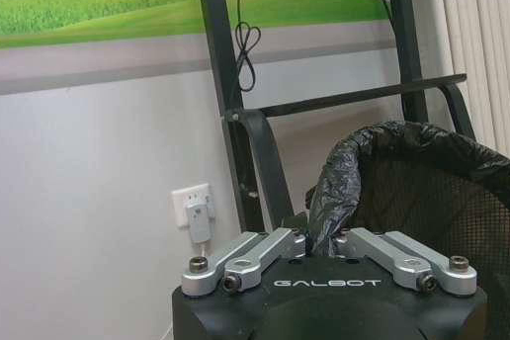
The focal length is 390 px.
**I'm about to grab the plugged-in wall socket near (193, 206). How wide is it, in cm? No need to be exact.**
9 cm

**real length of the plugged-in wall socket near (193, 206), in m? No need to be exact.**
0.13 m

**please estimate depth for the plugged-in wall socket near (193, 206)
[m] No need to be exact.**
0.87 m

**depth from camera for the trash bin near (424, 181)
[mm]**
286 mm

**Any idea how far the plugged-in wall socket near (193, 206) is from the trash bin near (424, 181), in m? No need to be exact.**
0.67 m

